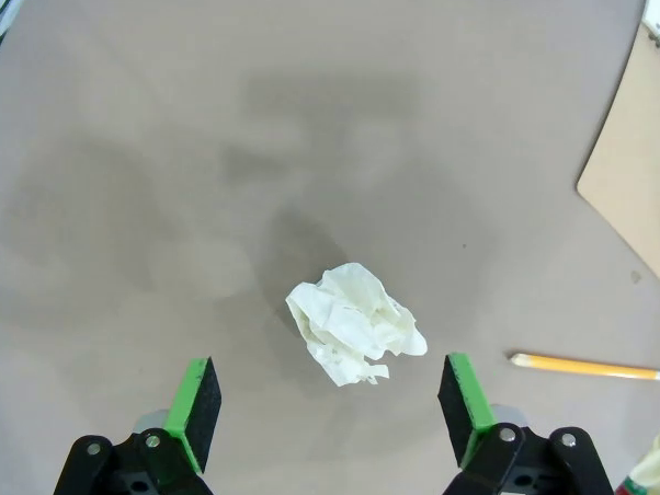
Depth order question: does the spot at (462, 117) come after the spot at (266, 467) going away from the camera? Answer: no
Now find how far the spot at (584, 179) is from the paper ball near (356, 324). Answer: 15cm
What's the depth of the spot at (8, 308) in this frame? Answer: 17cm
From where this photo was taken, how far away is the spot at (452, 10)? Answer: 17cm
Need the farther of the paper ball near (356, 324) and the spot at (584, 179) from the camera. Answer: the spot at (584, 179)
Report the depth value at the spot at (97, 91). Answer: 16cm
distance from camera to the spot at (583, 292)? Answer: 21cm
